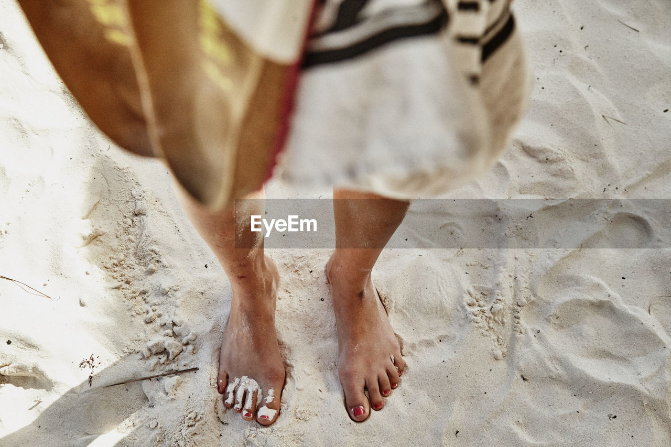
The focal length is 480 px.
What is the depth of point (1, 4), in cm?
86.3
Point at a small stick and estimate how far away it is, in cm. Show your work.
Location: (153, 377)
Edge pixels: (103, 386), (197, 368)
Apparent span = √((197 − 103)² + (386 − 368)²) = 96 px
True span ≈ 13.0 cm
Depth = focal length × true span / apparent span = 480 × 13.0 / 96 = 65.0 cm
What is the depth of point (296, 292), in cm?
73.7
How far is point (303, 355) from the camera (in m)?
0.684
